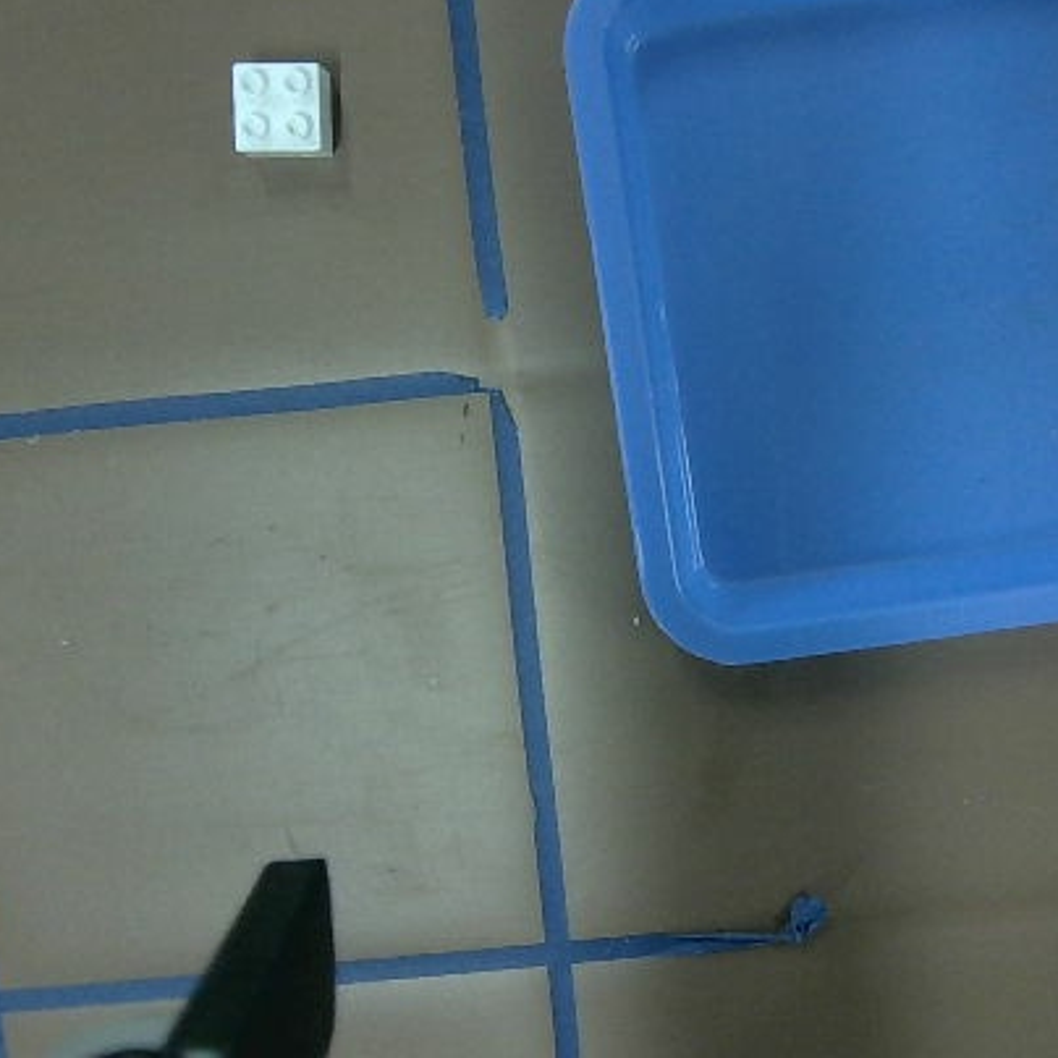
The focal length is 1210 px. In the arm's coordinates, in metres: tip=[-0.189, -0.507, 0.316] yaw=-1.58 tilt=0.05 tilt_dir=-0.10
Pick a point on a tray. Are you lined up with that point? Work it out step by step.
Tray: pixel (603, 223)
Where the gripper would land: (650, 537)
Gap right in the image ≈ -0.015 m
Gap up in the image ≈ 0.116 m
Image right, in the arm's axes = (cos(yaw), sin(yaw)) = (cos(-1.58), sin(-1.58)) = (-0.009, -1.000)
Image up, in the arm's axes = (-sin(yaw), cos(yaw)) = (1.000, -0.009)
Move = gap right × image right + gap up × image up = -0.015 × (-0.009, -1.000) + 0.116 × (1.000, -0.009) = (0.116, 0.014) m
New position = tip + move = (-0.189, -0.507) + (0.116, 0.014) = (-0.073, -0.493) m
Length of the move = √(0.116² + 0.014²) = 0.117 m
Lined up (within 0.02 m)? 0.117 ≥ 0.02, so no
